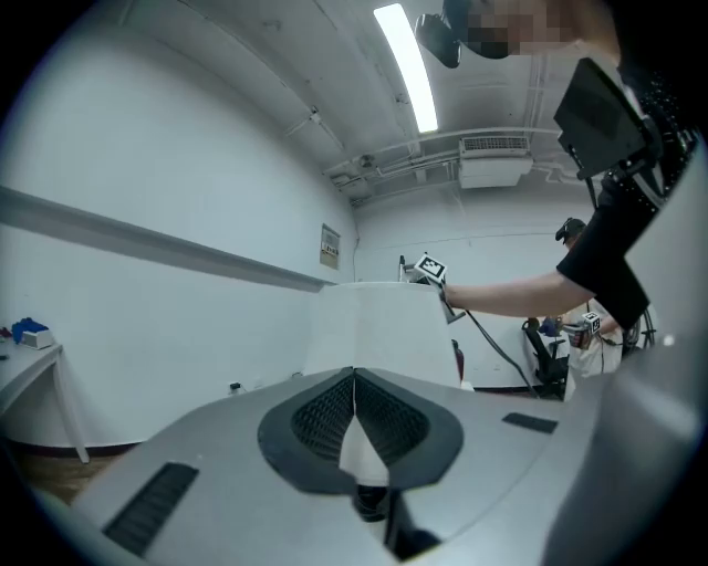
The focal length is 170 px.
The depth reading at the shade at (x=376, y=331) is 0.13m.
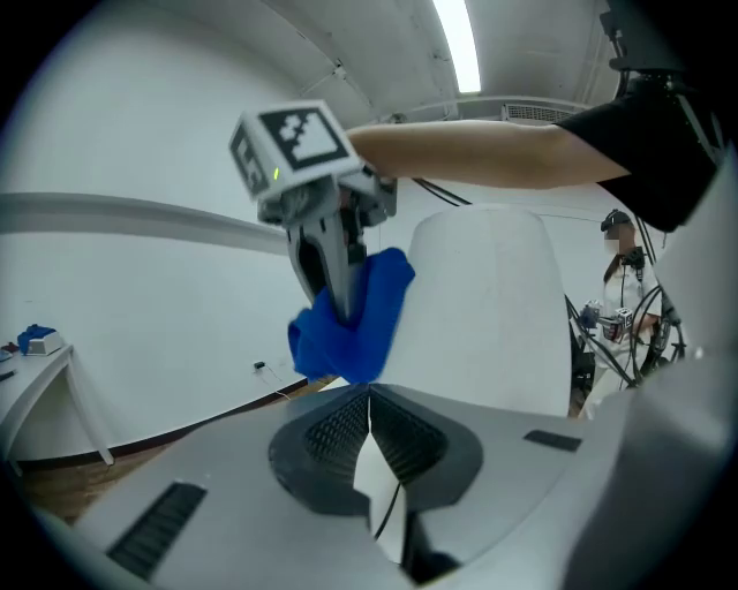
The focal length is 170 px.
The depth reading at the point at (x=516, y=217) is 0.10m.
